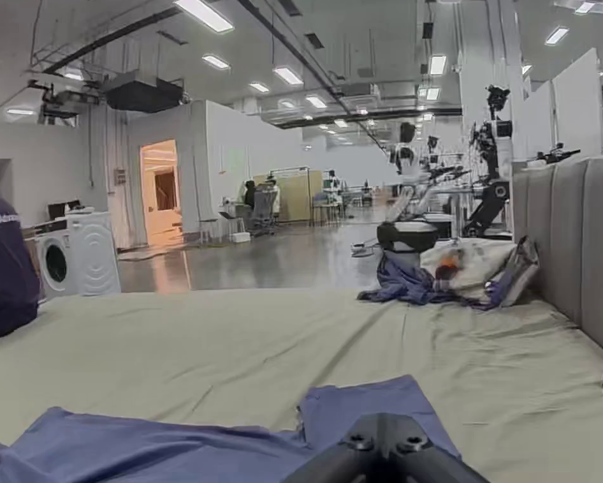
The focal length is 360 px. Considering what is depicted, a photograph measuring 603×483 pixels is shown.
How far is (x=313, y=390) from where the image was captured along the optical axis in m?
0.532

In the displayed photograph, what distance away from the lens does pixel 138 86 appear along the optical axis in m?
6.562

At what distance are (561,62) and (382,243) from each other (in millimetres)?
6341

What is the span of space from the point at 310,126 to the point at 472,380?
7.929 metres

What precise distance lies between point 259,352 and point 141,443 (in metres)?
0.320

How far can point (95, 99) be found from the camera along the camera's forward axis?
23.409ft

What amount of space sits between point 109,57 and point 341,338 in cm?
848.3

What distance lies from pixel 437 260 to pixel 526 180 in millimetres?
345

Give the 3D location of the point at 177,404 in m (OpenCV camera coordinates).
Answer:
(-0.209, 0.252, 0.530)

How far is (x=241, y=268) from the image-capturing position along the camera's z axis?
468.0 cm

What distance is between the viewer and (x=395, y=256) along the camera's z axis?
112.1 cm

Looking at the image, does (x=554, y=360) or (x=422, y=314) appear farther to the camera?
(x=422, y=314)

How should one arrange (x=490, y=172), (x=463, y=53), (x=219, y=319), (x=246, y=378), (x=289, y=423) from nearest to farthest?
(x=289, y=423) < (x=246, y=378) < (x=219, y=319) < (x=490, y=172) < (x=463, y=53)

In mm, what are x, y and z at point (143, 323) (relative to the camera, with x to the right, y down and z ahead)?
(-468, 225, 990)

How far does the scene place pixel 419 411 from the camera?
1.408 ft

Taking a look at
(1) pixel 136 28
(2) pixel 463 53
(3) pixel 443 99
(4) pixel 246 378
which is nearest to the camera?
(4) pixel 246 378

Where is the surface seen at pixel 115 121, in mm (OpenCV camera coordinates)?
(-4403, -2753, 7624)

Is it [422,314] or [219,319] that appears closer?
[422,314]

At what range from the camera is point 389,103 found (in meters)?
7.743

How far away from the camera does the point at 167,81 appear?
290.94 inches

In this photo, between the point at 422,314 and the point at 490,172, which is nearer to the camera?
the point at 422,314

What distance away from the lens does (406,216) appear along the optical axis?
4383 mm

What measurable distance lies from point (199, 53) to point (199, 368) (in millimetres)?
8311
